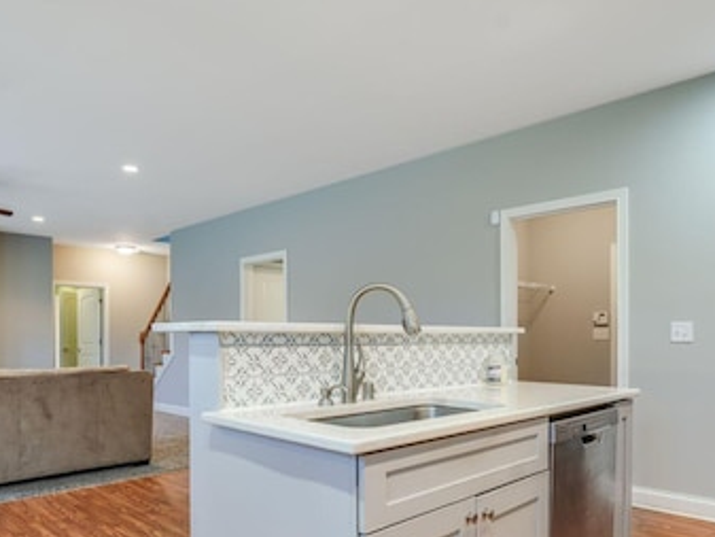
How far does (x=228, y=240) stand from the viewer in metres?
7.23

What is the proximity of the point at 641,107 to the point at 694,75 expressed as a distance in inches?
12.9

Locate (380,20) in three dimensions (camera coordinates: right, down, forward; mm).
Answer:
(116, -1203, 2885)

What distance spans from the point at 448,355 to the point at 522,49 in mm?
1740

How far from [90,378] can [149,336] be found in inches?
210

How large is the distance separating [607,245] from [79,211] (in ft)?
19.6

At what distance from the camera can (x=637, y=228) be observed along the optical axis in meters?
3.60

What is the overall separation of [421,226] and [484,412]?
3.37 meters

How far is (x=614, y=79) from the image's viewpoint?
3467 millimetres

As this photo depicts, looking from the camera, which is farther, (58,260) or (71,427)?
(58,260)

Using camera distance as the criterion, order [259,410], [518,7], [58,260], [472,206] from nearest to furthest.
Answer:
[259,410] → [518,7] → [472,206] → [58,260]

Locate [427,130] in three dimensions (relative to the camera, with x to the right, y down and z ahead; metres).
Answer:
(0.54, -1.03, 4.38)

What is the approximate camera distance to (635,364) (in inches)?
139

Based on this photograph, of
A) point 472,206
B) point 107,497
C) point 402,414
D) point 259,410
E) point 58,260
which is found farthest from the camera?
point 58,260

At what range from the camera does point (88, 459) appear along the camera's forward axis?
14.1ft

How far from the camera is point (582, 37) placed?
300cm

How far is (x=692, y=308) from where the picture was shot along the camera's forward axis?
3330mm

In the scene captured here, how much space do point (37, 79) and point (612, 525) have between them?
392 cm

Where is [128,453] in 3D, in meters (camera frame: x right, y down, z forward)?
(-1.91, 1.56, 4.51)

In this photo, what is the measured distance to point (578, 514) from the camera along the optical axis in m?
1.98

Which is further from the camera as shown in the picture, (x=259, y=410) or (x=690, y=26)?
(x=690, y=26)

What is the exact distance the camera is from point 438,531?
4.63ft

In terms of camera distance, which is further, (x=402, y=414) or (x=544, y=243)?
(x=544, y=243)
